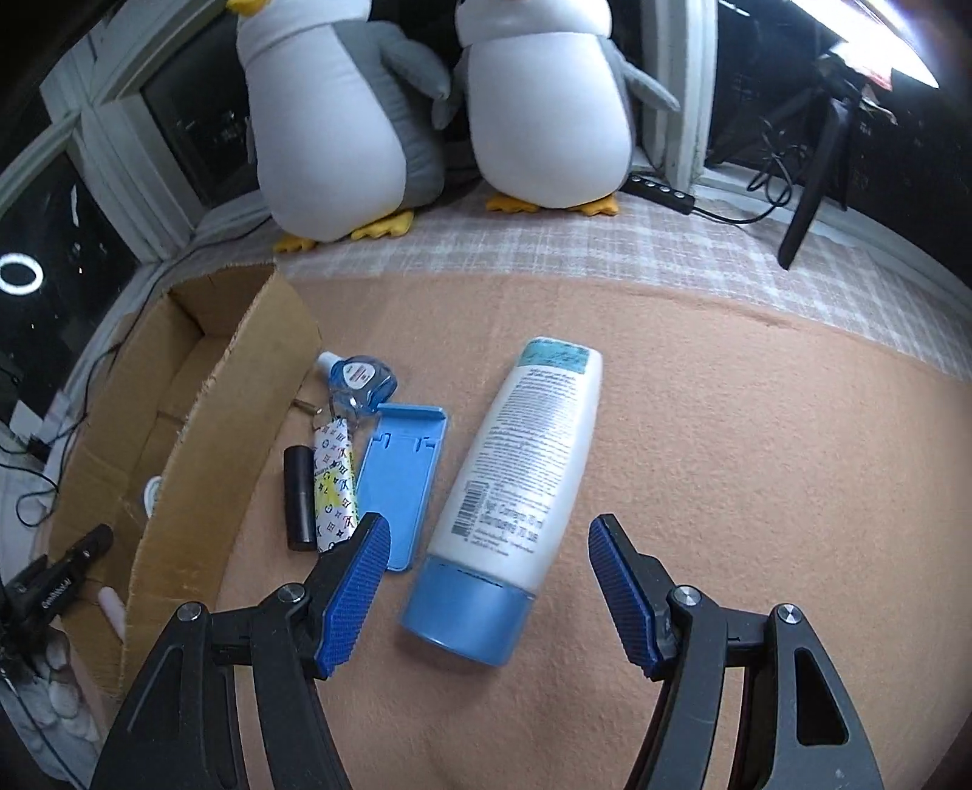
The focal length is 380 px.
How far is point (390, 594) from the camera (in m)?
0.147
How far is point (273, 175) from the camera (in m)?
0.227
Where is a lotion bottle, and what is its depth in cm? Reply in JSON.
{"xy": [523, 462], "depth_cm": 13.9}
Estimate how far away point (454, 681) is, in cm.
12.5
